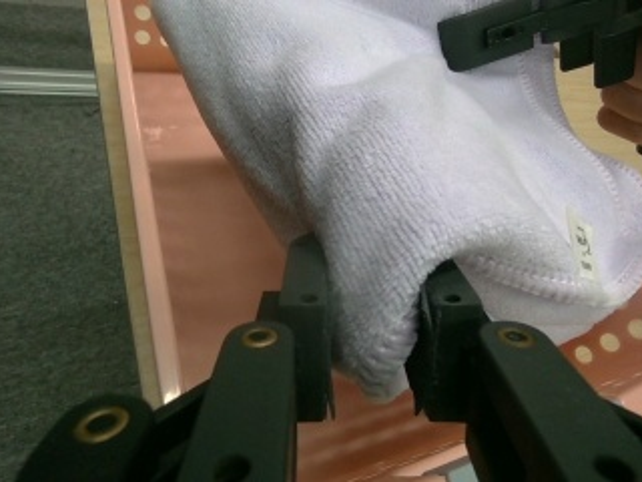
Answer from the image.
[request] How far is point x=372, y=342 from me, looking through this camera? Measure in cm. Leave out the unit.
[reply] 8.6
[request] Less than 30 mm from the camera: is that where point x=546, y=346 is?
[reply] no
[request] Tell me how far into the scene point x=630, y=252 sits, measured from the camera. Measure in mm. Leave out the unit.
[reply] 157
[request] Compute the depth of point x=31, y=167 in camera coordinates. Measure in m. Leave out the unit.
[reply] 0.960
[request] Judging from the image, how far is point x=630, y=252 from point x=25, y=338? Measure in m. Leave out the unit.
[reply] 0.894
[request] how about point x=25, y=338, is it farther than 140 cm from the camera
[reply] no
